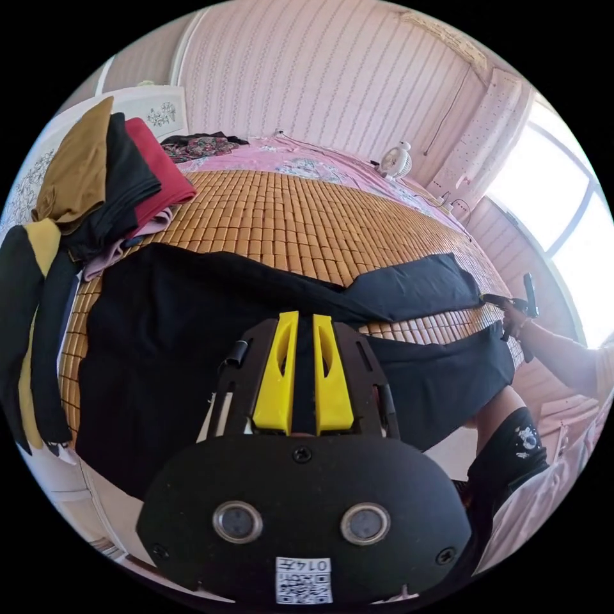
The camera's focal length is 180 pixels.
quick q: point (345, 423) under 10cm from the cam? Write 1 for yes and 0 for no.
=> 1
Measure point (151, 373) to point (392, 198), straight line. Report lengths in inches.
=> 40.1in.
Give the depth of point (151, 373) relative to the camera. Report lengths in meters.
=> 0.159m.
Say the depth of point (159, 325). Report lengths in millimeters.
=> 186mm.
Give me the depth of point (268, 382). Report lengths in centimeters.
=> 7.5cm.
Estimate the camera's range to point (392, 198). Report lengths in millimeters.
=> 710mm.
